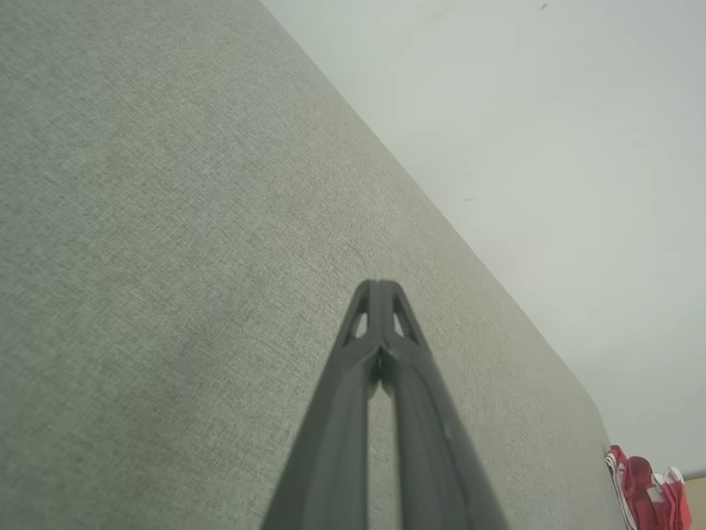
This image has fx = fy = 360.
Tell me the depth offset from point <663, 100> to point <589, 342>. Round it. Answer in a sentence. How much farther point <589, 342> is than point <663, 100> from the camera: 32 cm.
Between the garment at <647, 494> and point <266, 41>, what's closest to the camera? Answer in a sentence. Of the garment at <647, 494> and point <266, 41>, the shallower in depth is point <266, 41>.
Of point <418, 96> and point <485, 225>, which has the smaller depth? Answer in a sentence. Of point <418, 96> and point <485, 225>, nearest the camera position is point <418, 96>.
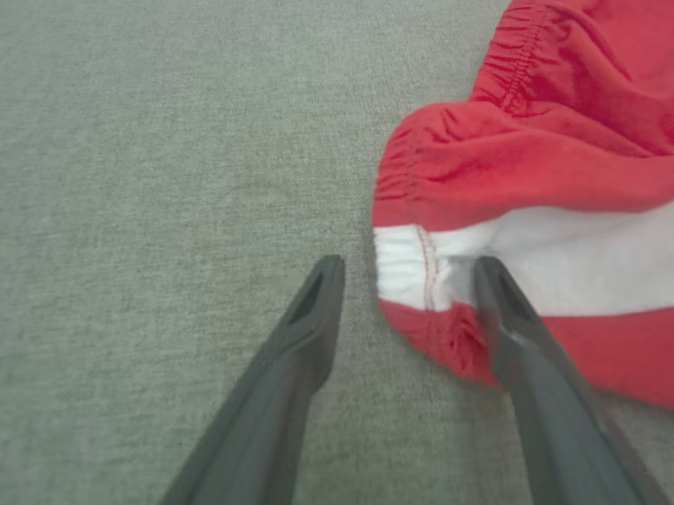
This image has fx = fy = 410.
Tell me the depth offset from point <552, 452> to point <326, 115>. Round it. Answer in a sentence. How much farther point <326, 115> is than point <552, 452> from the camera: 9 cm.
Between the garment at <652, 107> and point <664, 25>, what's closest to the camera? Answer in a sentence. Of the garment at <652, 107> and point <664, 25>, the shallower in depth is the garment at <652, 107>.
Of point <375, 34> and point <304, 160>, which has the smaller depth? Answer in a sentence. Of point <375, 34> and point <304, 160>, nearest the camera position is point <304, 160>.
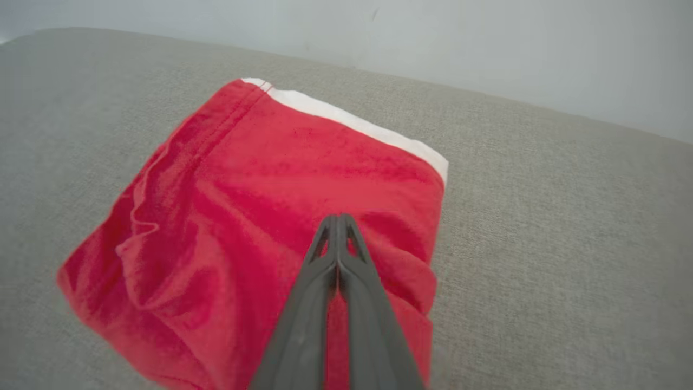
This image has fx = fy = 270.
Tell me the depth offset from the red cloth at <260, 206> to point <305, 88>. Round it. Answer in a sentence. How much farther point <305, 88> is than the red cloth at <260, 206> from the camera: 12 cm.
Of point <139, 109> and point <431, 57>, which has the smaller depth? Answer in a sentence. Of point <139, 109> and point <431, 57>, nearest the camera position is point <139, 109>.
